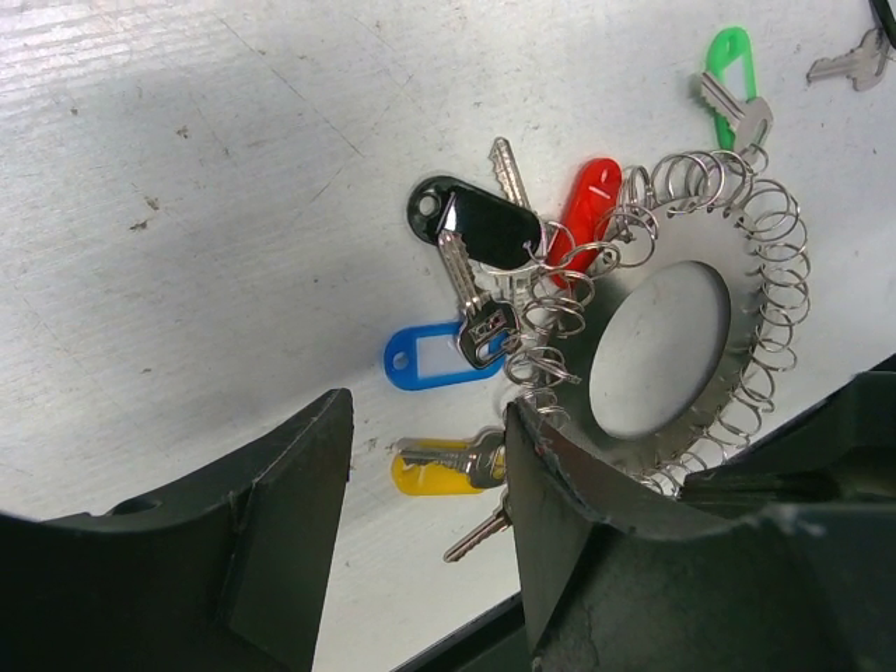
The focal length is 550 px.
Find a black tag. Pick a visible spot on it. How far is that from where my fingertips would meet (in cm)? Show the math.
Where the fingertips would meet: pixel (426, 405), depth ≈ 14.9 cm
Black tag: pixel (499, 231), depth ≈ 18.2 cm
Forward = object depth − fingertip depth = 18.2 − 14.9 = 3.3 cm
Right of the fingertips ≈ 2.3 cm
Down from the fingertips ≈ -5.4 cm
Straight-line distance = √(forward² + right² + down²) = √(3.3² + 2.3² + (-5.4)²) = 6.7 cm
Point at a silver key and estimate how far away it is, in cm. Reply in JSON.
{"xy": [863, 63], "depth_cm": 24.3}
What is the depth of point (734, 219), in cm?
23.9
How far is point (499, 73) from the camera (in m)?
0.169
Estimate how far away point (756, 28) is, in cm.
20.9
